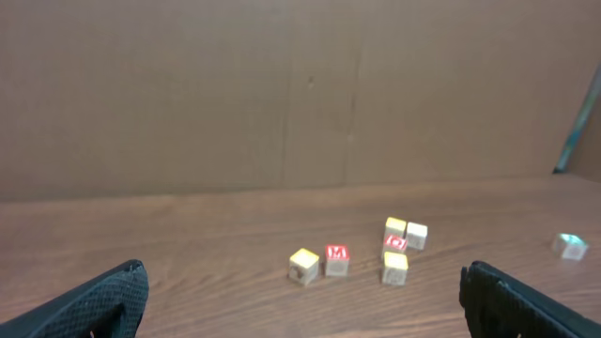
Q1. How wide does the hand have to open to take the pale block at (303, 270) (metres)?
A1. The physical width of the pale block at (303, 270) comes out to 0.044 meters.

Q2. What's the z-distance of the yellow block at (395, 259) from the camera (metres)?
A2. As far as I can tell, the yellow block at (395, 259) is 0.425 meters from the camera.

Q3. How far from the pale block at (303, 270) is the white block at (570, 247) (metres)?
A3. The pale block at (303, 270) lies at a distance from the white block at (570, 247) of about 0.448 meters.

